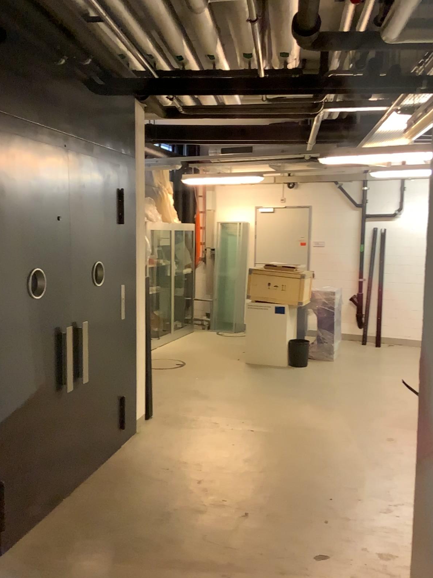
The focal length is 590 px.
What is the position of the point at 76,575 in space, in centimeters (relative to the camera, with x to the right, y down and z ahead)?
(-76, 155, 318)

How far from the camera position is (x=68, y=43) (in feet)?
7.81

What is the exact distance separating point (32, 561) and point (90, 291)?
1.97m

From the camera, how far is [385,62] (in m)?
2.24

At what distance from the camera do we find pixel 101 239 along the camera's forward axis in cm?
470

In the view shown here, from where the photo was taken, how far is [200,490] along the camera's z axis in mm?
4214

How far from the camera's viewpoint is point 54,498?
3.99 meters

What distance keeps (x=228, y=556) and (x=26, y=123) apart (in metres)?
2.57

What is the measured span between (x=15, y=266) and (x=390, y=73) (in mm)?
1789

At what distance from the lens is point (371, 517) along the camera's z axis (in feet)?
12.6

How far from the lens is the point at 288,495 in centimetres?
413

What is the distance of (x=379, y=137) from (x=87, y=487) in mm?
3239

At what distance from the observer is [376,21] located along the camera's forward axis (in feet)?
7.96

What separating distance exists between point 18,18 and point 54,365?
237cm

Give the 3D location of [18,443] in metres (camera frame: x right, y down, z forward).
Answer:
(-1.20, 0.93, 3.57)

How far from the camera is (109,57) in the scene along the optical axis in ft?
7.70

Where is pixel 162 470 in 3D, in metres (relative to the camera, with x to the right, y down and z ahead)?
(-0.42, 1.41, 4.54)
